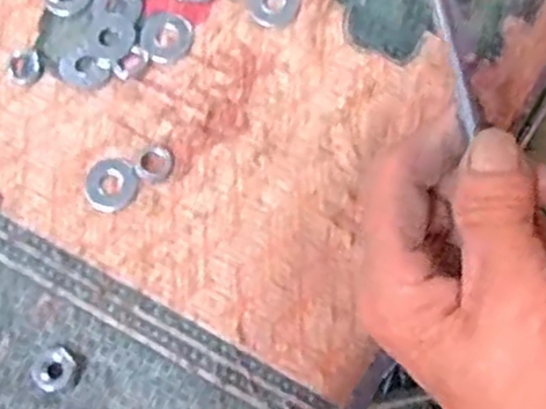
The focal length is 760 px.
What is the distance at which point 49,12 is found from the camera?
0.28 meters

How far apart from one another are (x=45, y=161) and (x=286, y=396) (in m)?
0.12

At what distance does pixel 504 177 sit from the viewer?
23.5cm

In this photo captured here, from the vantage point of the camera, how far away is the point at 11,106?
0.27 metres

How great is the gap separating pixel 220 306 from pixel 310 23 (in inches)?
4.17

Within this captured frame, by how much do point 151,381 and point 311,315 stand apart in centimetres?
5.8

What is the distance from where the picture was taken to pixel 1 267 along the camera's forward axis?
25.7 centimetres

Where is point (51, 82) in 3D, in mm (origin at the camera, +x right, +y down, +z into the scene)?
(-80, -44, 274)

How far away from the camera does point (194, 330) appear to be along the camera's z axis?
0.814 ft

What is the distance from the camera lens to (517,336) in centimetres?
22.0

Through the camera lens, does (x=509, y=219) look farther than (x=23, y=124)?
No

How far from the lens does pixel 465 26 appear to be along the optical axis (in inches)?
11.09

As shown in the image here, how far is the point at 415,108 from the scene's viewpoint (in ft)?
0.89

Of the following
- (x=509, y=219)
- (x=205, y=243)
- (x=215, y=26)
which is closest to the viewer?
(x=509, y=219)

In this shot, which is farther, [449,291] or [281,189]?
[281,189]

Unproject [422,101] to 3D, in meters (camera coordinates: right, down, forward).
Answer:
(0.053, -0.036, 0.272)

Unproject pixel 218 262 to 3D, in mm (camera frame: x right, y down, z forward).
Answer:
(-18, 19, 253)

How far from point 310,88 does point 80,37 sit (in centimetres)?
8.6

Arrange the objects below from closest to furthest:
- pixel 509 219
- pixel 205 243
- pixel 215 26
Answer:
pixel 509 219 → pixel 205 243 → pixel 215 26

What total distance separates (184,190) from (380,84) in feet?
0.25

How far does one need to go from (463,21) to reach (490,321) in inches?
4.58

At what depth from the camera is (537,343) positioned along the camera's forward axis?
0.22 m

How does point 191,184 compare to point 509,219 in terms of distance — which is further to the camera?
point 191,184
